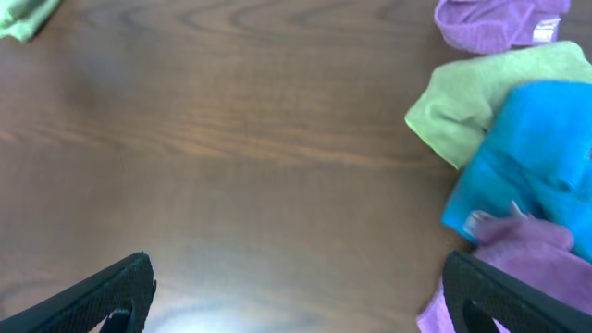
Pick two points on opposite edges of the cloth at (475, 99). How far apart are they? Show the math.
Real size ≈ 21.9 cm
Edge pixels: (420, 137), (564, 41)
Apparent size = √((564 - 420)² + (137 - 41)²) = 173 px
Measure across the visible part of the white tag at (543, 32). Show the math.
Real size ≈ 3.1 cm
Edge pixels: (539, 42), (549, 20)
Apparent size = √((549 - 539)² + (42 - 20)²) = 24 px
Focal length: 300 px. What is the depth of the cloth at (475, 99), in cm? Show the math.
Depth = focal length · real size / apparent size = 300 · 21.9 / 173 = 38.0 cm
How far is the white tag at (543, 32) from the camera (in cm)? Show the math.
Depth = focal length · real size / apparent size = 300 · 3.1 / 24 = 38.8 cm
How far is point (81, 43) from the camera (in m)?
0.51
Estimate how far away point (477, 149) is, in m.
0.36
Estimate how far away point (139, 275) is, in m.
0.09
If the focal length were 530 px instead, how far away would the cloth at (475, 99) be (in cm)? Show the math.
Depth = focal length · real size / apparent size = 530 · 21.9 / 173 = 67.1 cm
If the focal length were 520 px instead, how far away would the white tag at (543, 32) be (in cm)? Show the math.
Depth = focal length · real size / apparent size = 520 · 3.1 / 24 = 67.2 cm
